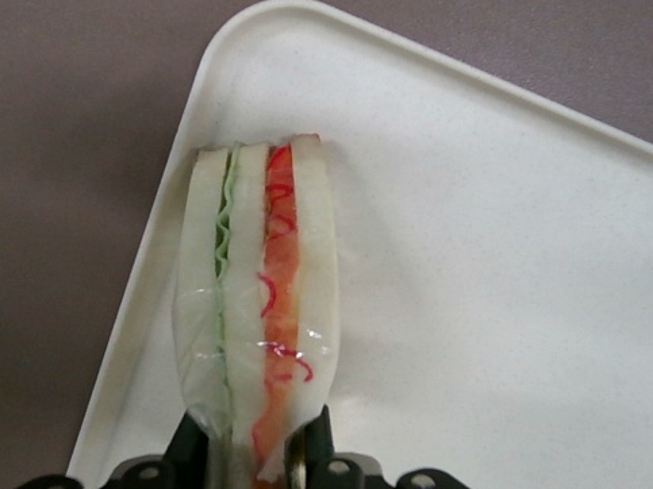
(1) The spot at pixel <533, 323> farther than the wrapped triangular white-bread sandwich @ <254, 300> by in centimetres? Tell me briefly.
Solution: Looks like 7.3 centimeters.
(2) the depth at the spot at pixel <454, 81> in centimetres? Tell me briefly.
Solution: Somewhere near 19.4 centimeters.
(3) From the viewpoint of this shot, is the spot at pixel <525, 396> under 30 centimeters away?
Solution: yes
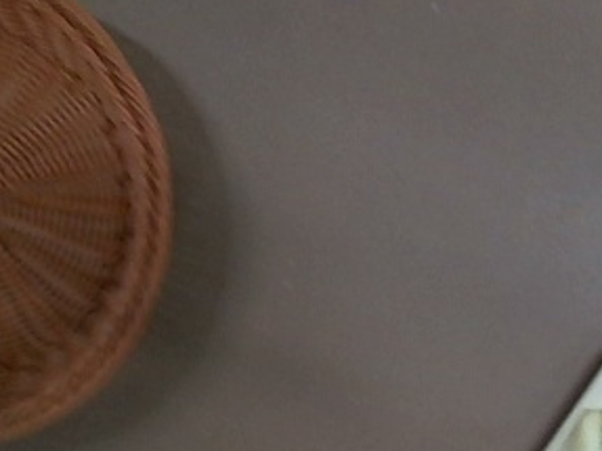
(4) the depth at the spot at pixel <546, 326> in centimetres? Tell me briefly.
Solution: Somewhere near 50.8 centimeters.
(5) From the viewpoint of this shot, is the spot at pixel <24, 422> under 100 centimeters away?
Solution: yes
